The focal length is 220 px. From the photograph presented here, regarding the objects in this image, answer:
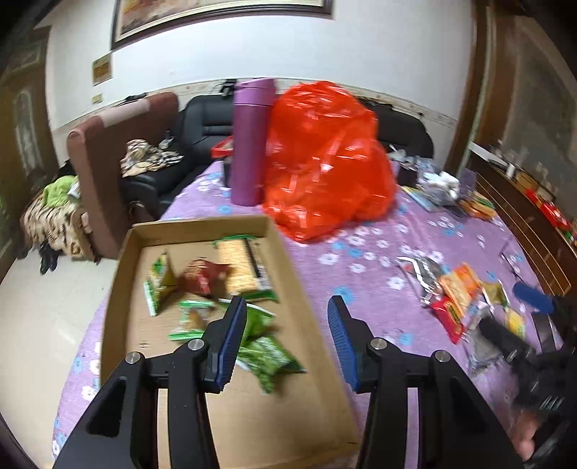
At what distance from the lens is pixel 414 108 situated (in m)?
1.304

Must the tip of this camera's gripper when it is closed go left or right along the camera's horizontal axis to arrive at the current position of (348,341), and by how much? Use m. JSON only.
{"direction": "right", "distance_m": 0.024}

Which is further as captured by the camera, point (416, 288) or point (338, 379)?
point (416, 288)

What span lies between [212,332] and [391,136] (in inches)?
64.14

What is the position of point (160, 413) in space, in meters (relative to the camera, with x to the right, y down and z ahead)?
(-0.118, 0.158, 0.133)

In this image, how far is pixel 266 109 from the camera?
302mm

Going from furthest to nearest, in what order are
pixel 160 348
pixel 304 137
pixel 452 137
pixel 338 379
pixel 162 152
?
pixel 452 137, pixel 162 152, pixel 304 137, pixel 160 348, pixel 338 379

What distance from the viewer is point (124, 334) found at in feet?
0.586

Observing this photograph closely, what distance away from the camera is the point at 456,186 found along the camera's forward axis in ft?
1.480

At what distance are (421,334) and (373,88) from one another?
1712 millimetres

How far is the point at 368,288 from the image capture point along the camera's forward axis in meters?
0.275

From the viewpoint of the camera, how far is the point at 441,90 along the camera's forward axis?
1.145 meters

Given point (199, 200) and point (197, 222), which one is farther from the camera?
point (199, 200)

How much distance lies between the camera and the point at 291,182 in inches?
13.37

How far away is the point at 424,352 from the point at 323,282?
161mm

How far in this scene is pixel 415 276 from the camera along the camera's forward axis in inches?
10.79

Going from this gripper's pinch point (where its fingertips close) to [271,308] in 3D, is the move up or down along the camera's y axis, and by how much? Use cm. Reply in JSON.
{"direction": "down", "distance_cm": 3.9}

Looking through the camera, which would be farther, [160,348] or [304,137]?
[304,137]

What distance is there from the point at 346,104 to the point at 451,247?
0.326 m

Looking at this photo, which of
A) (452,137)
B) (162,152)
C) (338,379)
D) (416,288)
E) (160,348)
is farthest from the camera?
(452,137)

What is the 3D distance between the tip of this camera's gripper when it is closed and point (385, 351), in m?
0.072

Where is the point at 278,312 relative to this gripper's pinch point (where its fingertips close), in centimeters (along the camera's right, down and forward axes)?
(-1.0, 4.3, 10.8)

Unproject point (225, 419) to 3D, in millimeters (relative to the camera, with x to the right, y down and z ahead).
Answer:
(-55, 155, 144)

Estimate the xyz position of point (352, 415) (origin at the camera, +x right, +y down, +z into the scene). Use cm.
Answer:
(5.1, 13.4, 12.9)

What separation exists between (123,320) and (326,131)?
37.9 cm

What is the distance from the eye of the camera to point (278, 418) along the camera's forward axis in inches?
5.95

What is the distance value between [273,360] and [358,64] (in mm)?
1790
